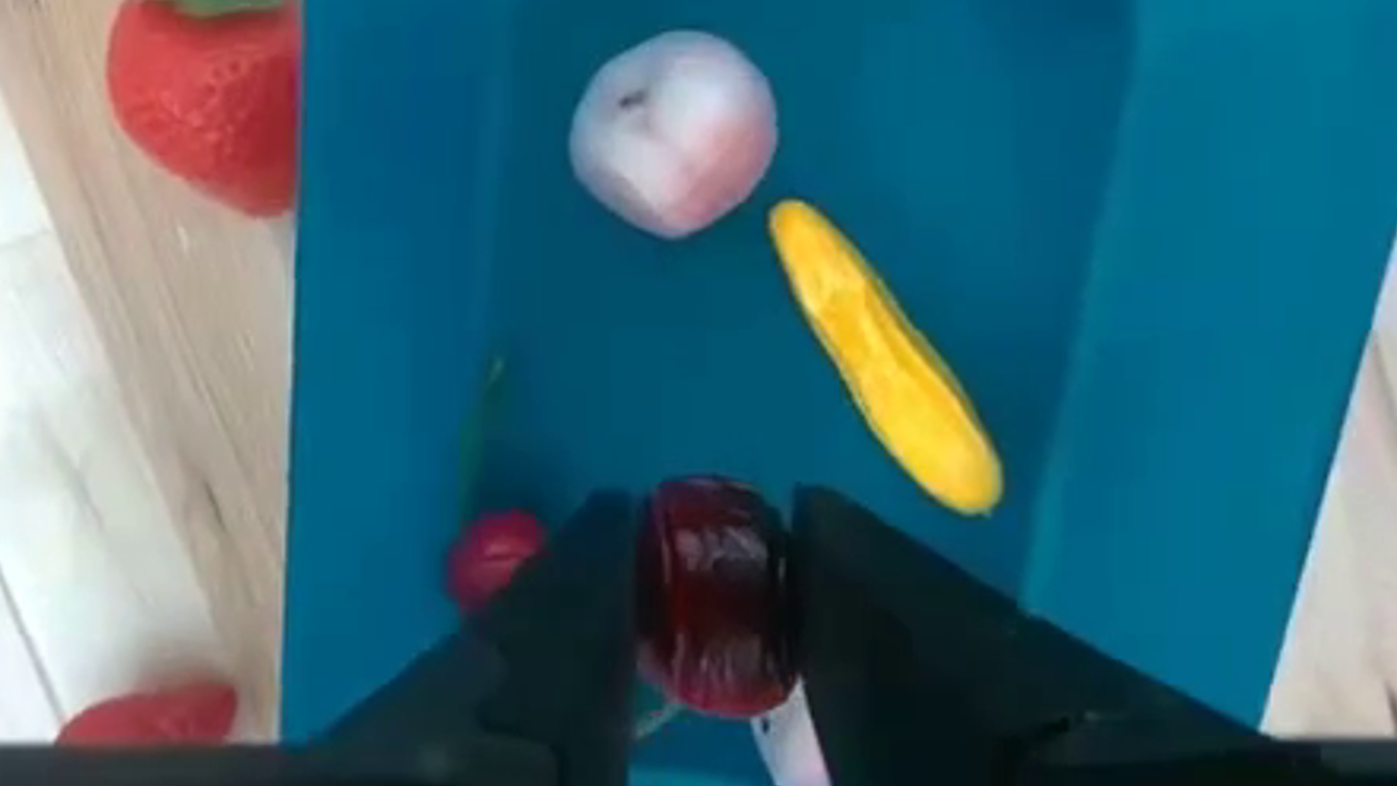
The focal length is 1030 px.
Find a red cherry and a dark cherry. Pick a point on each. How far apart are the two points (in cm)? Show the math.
Red cherry: at (502, 537), depth ≈ 18.8 cm
Dark cherry: at (714, 610), depth ≈ 9.8 cm
Gap in the image plane ≈ 3.2 cm
Depth gap = 18.8 - 9.8 = 9.0 cm
Straight-line distance = √(gap in the image plane² + depth gap²) = √(3.2² + 9.0²) = 9.6 cm
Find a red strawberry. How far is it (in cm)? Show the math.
Pixel: (178, 717)
Opposite edges: (73, 718), (234, 712)
Apparent size = √((234 - 73)² + (718 - 712)²) = 161 px
Real size ≈ 3.2 cm
Depth = focal length × real size / apparent size = 1030 × 3.2 / 161 = 20.5 cm
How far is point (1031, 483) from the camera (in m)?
0.19
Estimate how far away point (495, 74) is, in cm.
18.4
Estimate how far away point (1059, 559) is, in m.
0.19
